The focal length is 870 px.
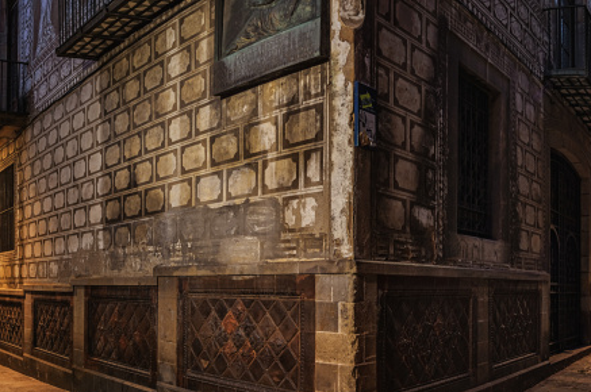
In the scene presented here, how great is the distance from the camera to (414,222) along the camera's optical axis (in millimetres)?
6788

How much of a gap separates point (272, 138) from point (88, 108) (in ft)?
12.9

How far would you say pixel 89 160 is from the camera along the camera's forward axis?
31.7 ft

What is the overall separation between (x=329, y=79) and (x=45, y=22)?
673 centimetres

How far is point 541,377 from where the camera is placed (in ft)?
33.4

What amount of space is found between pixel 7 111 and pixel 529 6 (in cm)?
724

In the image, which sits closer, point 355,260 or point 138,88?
point 355,260

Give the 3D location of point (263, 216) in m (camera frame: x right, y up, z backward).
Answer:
(-0.25, -0.15, -6.53)

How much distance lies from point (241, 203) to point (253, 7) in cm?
154

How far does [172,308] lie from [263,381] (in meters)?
1.41

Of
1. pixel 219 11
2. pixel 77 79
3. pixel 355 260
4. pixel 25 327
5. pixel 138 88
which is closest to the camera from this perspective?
pixel 355 260

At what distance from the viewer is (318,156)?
6077mm

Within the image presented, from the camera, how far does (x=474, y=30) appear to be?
8.26 meters

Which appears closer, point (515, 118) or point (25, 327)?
point (515, 118)

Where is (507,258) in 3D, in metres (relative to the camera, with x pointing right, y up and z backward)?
(2.18, -0.63, -9.19)

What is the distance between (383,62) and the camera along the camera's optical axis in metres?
6.36

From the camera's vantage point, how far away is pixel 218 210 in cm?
703

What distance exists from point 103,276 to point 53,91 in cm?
317

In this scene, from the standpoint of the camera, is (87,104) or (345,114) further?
(87,104)

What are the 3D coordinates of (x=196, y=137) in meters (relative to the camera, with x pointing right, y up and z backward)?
(-0.85, 0.51, -7.38)

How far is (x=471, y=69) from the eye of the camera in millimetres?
8158

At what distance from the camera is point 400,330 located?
6.56 meters

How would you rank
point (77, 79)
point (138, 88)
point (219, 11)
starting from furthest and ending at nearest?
point (77, 79) → point (138, 88) → point (219, 11)
